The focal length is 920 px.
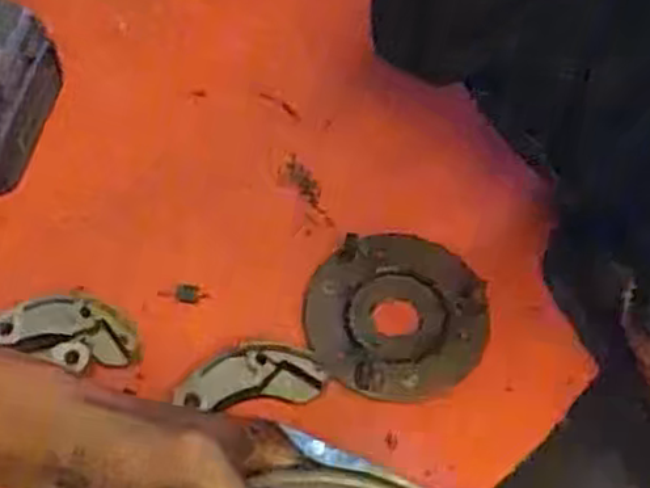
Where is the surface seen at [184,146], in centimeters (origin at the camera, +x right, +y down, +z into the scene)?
(-9.5, -6.6, 62.0)

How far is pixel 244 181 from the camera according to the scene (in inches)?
23.76

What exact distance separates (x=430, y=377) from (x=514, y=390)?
0.049m

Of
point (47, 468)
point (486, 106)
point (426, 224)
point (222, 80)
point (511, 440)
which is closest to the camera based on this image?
point (47, 468)

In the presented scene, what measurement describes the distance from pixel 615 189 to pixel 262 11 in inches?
12.53

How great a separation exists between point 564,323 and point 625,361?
48 millimetres

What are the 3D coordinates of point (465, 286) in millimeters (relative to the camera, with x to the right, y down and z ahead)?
(85, 26, 555)

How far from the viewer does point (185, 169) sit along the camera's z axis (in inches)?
24.00

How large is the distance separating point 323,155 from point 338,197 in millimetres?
33

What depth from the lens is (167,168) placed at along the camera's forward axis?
2.007 ft

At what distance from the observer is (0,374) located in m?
0.350

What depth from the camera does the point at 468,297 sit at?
55.2cm

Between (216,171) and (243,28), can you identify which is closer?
(216,171)

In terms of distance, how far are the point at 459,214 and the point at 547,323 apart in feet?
0.281

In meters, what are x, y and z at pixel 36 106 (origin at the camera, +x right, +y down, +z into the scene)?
(-0.188, -0.089, 0.600)

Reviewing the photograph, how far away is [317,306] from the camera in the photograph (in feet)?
1.833

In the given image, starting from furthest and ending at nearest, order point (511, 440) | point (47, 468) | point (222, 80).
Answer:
1. point (222, 80)
2. point (511, 440)
3. point (47, 468)

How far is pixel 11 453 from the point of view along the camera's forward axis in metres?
0.345

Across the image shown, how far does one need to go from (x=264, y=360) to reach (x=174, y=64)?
0.820 ft

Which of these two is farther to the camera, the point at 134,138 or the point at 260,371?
the point at 134,138

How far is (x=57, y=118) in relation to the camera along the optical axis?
62.9cm

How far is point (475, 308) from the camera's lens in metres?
0.548

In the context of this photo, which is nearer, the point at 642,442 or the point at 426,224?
the point at 642,442
